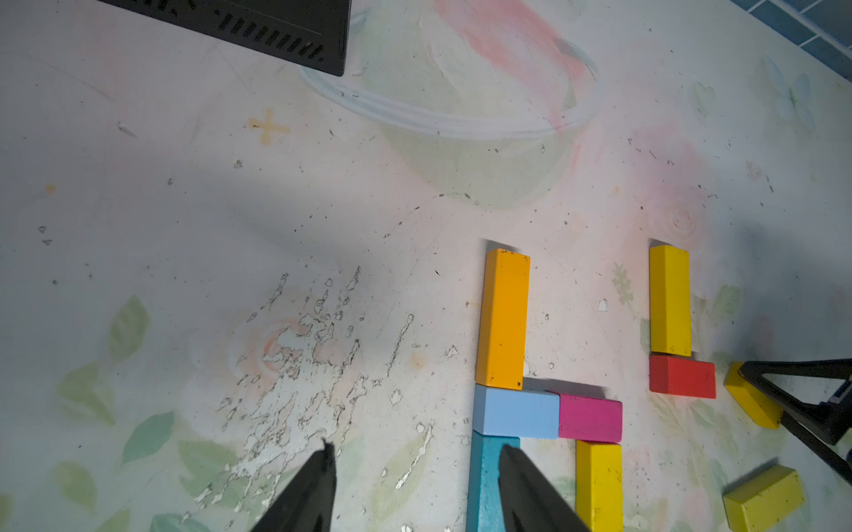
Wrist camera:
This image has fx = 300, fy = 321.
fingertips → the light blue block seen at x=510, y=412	12.5 centimeters
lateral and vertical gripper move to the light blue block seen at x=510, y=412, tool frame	right by 6.1 centimeters / down by 7.7 centimeters
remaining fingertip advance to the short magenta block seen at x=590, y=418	8.9 centimeters
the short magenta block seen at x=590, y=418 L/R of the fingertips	right
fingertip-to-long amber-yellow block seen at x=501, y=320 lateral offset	right by 5.7 centimeters
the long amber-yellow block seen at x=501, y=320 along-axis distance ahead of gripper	10.8 centimeters
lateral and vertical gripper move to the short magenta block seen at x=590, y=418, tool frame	right by 12.6 centimeters / down by 9.7 centimeters
